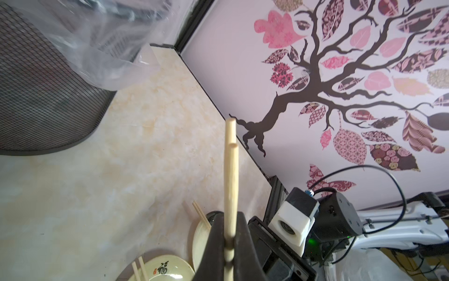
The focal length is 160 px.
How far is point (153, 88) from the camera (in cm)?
48.6
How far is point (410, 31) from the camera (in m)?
0.436
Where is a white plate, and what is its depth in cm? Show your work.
Position in the image: (167, 267)
Edge pixels: (145, 267), (191, 267)
Span in pixels = 191 - 145 = 46 px
Physical span ≈ 8.3 cm
Distance from the camera = focal length × physical span / span in pixels = 160 × 8.3 / 46 = 28.9 cm
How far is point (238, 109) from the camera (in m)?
0.737
